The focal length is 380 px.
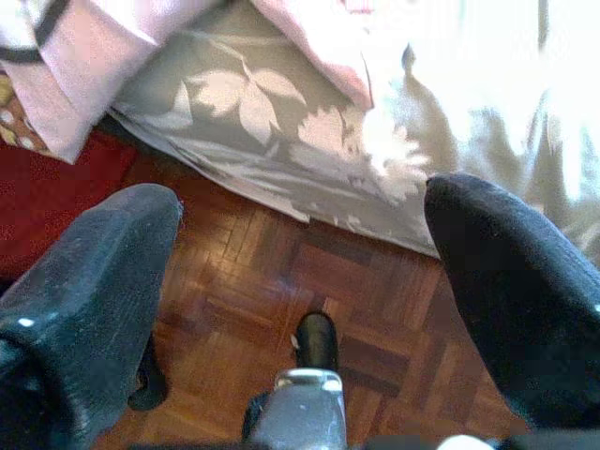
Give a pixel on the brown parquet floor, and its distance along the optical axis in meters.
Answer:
(281, 281), 0.701 meters

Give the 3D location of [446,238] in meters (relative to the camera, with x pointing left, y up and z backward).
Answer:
(-0.038, -0.004, -0.093)

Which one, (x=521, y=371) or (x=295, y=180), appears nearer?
(x=521, y=371)

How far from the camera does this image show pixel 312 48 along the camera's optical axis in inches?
9.31

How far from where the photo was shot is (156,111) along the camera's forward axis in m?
0.32

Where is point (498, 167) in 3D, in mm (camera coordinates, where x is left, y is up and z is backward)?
(-150, 40, -273)

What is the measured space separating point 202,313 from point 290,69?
0.55 m

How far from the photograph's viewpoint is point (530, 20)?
25.1 centimetres

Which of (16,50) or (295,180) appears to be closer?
(16,50)

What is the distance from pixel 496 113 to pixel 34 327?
0.941 ft

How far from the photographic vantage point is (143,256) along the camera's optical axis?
7.6 cm

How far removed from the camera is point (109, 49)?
0.25 meters

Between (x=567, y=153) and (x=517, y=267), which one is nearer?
(x=517, y=267)

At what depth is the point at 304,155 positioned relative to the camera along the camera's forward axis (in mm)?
321

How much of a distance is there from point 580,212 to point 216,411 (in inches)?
25.89

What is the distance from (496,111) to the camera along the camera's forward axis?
0.26 meters

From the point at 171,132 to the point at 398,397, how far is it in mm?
601

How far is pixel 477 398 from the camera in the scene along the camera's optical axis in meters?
0.67
